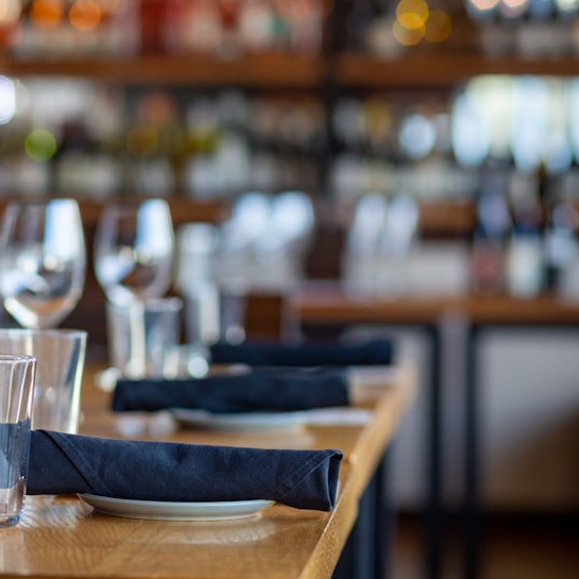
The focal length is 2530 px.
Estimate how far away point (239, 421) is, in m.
2.228
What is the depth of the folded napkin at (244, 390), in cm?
221.5
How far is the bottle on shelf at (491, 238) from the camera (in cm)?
661.0
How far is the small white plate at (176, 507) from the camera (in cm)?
180.7
